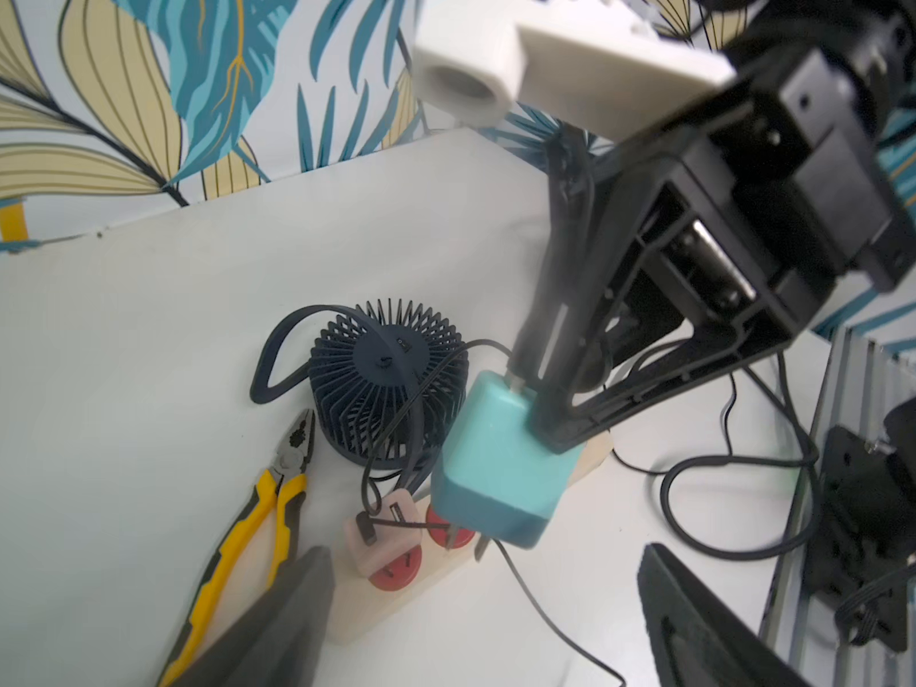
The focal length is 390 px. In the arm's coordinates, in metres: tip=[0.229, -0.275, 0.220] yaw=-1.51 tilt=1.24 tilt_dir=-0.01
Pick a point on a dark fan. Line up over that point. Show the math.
Dark fan: at (357, 382)
Where the gripper would land: (414, 663)
Offset right in the image ≈ -0.068 m
Offset up in the image ≈ 0.152 m
Image right, in the arm's axes = (cos(yaw), sin(yaw)) = (cos(-1.51), sin(-1.51)) = (0.061, -0.998)
Image up, in the arm's axes = (-sin(yaw), cos(yaw)) = (0.998, 0.061)
Move = offset right × image right + offset up × image up = -0.068 × (0.061, -0.998) + 0.152 × (0.998, 0.061) = (0.148, 0.077) m
New position = tip + move = (0.229, -0.275) + (0.148, 0.077) = (0.377, -0.198) m
Distance to move = √(0.148² + 0.077²) = 0.167 m
Lined up already (within 0.02 m)? 0.167 ≥ 0.02, so no
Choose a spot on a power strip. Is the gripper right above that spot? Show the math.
Power strip: at (365, 604)
Where the gripper would land: (414, 663)
Offset right in the image ≈ -0.035 m
Offset up in the image ≈ 0.023 m
Image right, in the arm's axes = (cos(yaw), sin(yaw)) = (cos(-1.51), sin(-1.51)) = (0.061, -0.998)
Image up, in the arm's axes = (-sin(yaw), cos(yaw)) = (0.998, 0.061)
Move = offset right × image right + offset up × image up = -0.035 × (0.061, -0.998) + 0.023 × (0.998, 0.061) = (0.021, 0.036) m
New position = tip + move = (0.229, -0.275) + (0.021, 0.036) = (0.250, -0.239) m
Distance to move = √(0.021² + 0.036²) = 0.042 m
Lined up (within 0.02 m)? 0.042 ≥ 0.02, so no
